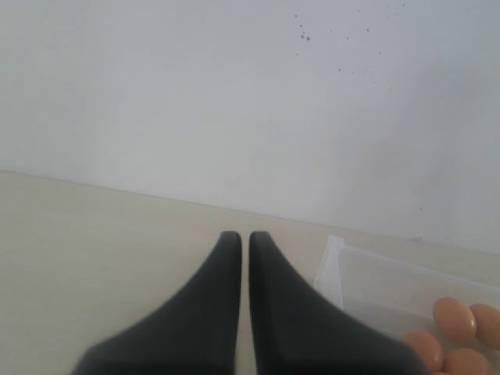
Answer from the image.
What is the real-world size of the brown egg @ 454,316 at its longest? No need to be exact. Roughly 6 cm.
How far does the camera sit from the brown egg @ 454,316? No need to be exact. Roughly 39 cm.
